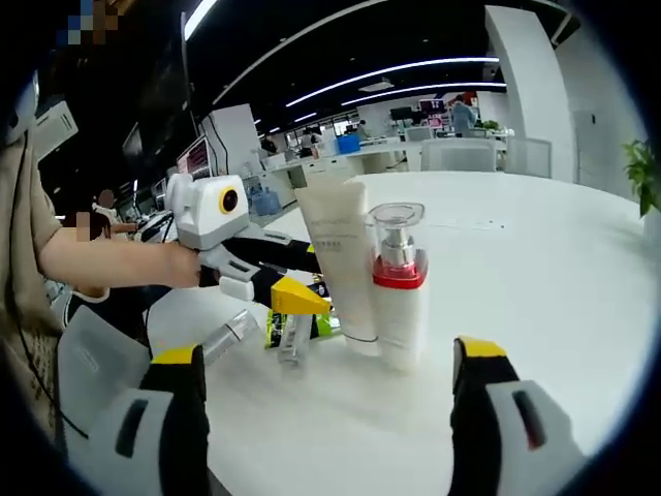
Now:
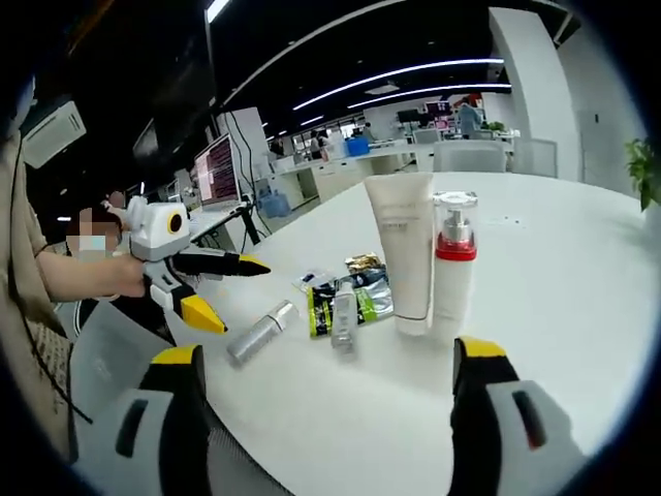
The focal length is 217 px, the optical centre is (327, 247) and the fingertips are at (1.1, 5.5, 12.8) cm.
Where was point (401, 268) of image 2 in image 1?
[339, 290]
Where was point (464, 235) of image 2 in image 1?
[408, 256]
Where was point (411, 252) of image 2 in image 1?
[348, 274]
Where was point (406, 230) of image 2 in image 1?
[341, 250]
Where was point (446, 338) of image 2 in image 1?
[398, 363]
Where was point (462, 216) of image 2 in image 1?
[404, 235]
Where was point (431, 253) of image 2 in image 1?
[370, 277]
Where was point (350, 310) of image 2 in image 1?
[301, 325]
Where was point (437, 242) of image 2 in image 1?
[374, 266]
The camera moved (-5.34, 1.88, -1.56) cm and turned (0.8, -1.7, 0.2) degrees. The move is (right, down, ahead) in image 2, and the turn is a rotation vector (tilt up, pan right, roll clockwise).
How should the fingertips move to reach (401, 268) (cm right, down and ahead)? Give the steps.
Match in image 1: (339, 290)
Lens distortion: small
With the camera's turn undone = (339, 290) rotated by (-0.8, 1.7, -0.2) degrees = (346, 293)
Disparity in x = 346 − 401 = -55 px
Pixels from centre = 346 − 327 = 19 px
Depth = (focal length × move right − pixels from centre × move ahead) ÷ disparity = (217 × (-5.34) − 19 × (-1.56)) ÷ (-55) = (-1158.78 − (-29.64)) ÷ (-55) = -1129.14 ÷ (-55) = 20.5 cm
Right of the camera ≈ 7.2 cm
Down from the camera ≈ 2.0 cm
Offset = (right, down, depth) − fingertips = (7.2, 2.0, 20.5) − (1.1, 5.5, 12.8) = (6.1, -3.5, 7.7) cm
Between the fingers? no
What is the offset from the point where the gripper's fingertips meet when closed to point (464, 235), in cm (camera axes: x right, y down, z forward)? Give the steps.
Match in image 1: (408, 256)
Lens distortion: too large to triangulate
Depth by eye ≈ 14.9 cm
Right of the camera ≈ 10.9 cm
Down from the camera ≈ -1.0 cm
Offset = (right, down, depth) − fingertips = (10.9, -1.0, 14.9) − (1.1, 5.5, 12.8) = (9.8, -6.5, 2.1) cm
Between the fingers? no
